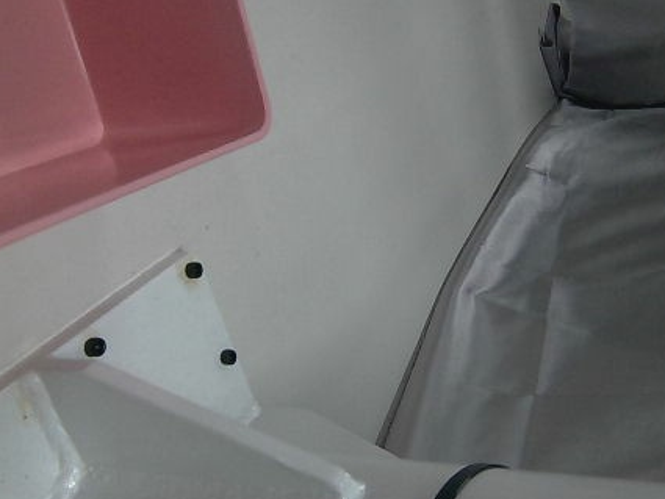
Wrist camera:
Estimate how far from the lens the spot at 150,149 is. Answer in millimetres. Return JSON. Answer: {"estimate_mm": 349}
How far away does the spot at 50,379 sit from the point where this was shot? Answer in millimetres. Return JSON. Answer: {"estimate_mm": 339}
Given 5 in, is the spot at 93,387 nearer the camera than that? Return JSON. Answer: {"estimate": false}
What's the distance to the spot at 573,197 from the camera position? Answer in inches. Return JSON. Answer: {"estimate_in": 37.1}
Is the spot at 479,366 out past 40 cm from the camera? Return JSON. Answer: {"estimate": true}
